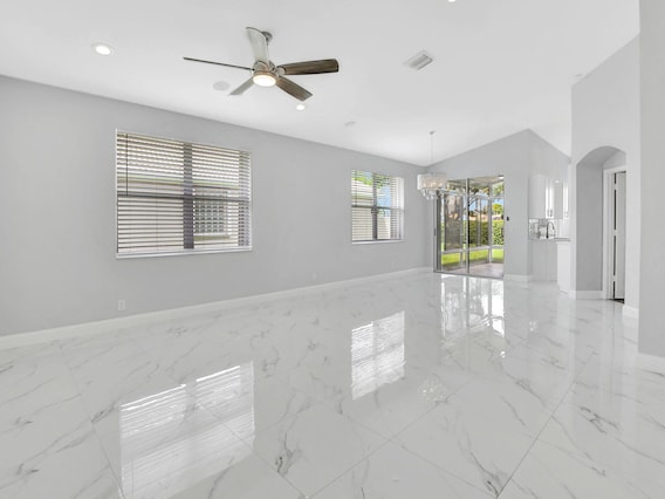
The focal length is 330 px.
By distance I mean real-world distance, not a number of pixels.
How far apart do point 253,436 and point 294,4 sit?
3319 mm

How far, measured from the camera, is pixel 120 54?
3278mm

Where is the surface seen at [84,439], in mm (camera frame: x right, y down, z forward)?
(-1419, 1094, 1936)

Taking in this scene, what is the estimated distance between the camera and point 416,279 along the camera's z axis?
7489 millimetres

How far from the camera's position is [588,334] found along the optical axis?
358 cm

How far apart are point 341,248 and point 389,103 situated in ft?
9.38

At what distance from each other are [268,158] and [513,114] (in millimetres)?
4596

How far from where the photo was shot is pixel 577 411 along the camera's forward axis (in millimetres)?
2045

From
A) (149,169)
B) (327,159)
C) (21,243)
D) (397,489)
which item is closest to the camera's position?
(397,489)

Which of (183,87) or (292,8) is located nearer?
(292,8)

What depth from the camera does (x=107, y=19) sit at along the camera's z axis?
2.84 meters

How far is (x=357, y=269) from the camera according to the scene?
23.0 ft

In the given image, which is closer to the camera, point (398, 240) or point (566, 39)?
point (566, 39)

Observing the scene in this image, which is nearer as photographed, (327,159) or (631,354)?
(631,354)

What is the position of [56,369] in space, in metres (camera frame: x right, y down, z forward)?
(-2.41, 1.05, 2.96)

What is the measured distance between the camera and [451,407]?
2.15m

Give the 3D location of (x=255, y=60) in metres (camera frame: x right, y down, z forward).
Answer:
(-0.66, -1.64, 2.87)

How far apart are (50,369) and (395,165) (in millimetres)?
7051

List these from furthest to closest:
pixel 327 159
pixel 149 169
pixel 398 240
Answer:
1. pixel 398 240
2. pixel 327 159
3. pixel 149 169

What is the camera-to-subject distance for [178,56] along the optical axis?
339 centimetres

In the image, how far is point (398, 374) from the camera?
8.78 feet

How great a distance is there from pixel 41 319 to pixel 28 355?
0.52 meters

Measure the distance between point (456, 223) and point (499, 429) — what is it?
756 cm
